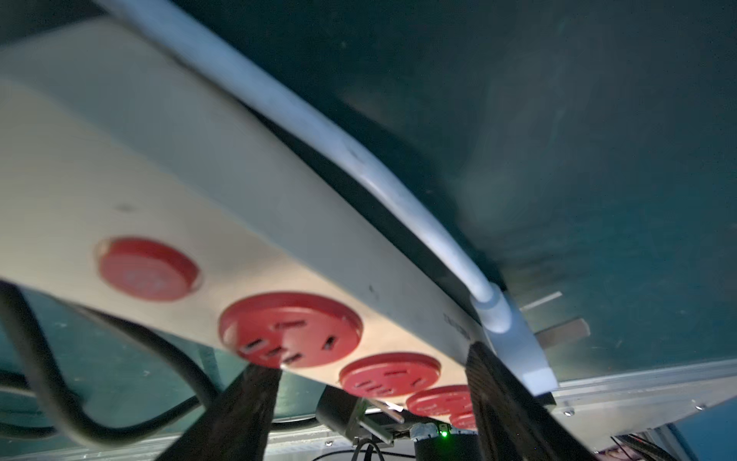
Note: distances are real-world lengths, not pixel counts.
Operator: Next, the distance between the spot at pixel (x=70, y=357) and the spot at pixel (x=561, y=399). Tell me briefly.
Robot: Best guess: 340 millimeters.
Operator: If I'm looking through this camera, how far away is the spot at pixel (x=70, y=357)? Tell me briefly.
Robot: 127 millimeters from the camera.
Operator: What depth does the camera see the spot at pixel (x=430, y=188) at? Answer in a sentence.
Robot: I'd say 75 millimeters.
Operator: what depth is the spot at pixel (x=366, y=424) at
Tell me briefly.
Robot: About 215 millimeters.
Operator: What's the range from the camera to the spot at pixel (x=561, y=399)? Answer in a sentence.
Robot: That's 225 millimeters.
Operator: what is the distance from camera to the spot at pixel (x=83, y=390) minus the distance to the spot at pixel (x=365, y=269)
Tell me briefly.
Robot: 86 millimeters, approximately.
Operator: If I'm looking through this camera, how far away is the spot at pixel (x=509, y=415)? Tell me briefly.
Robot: Maybe 67 millimeters.
